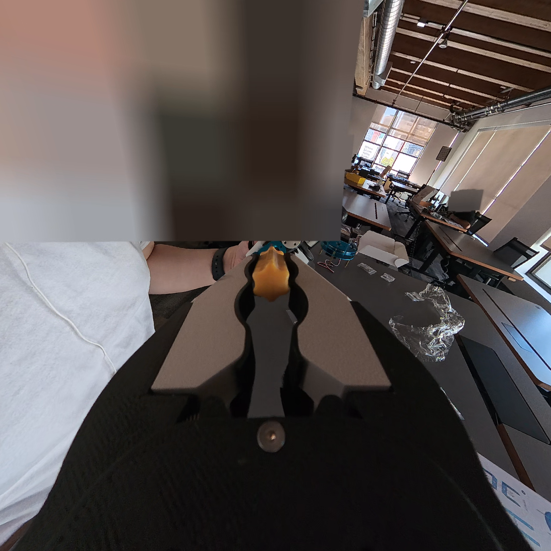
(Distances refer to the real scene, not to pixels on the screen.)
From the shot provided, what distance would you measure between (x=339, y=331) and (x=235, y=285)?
4.9 centimetres

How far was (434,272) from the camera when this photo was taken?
153.06 inches

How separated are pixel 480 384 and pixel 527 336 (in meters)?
1.642

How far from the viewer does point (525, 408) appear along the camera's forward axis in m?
0.504

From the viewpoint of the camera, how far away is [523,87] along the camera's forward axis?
4.610 m

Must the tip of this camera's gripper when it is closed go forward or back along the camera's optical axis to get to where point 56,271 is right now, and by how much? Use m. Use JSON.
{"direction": "forward", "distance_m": 0.053}

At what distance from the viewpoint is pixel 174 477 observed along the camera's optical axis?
4.5cm

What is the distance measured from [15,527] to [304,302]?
0.335m

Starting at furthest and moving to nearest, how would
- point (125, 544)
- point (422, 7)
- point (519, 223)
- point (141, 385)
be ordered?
point (519, 223) > point (422, 7) > point (141, 385) > point (125, 544)

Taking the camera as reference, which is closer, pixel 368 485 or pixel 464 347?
pixel 368 485

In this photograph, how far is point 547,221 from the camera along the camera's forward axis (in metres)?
3.835

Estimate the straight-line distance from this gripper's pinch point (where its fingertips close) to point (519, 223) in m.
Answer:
6.337

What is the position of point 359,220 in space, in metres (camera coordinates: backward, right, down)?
(-2.673, 0.974, -0.632)

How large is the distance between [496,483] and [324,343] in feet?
1.711

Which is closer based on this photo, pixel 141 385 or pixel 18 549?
pixel 18 549

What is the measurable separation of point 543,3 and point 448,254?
3.193 m

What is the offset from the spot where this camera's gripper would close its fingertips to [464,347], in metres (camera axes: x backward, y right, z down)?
(-0.471, 0.511, 0.206)

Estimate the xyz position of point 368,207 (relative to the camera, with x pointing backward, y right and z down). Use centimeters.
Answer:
(-304.9, 122.4, -89.1)

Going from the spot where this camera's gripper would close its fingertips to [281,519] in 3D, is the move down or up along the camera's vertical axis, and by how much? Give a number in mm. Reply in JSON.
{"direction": "down", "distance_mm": 55}

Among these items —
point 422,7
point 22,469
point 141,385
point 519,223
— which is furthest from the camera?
point 519,223

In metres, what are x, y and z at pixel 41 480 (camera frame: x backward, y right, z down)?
(-0.204, -0.206, 0.181)

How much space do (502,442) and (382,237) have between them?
1632 millimetres

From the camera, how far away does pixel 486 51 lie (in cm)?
382.6

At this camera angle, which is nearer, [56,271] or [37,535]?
[37,535]

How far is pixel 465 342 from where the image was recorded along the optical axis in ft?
2.095

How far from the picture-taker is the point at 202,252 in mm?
427

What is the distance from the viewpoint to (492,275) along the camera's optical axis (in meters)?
2.593
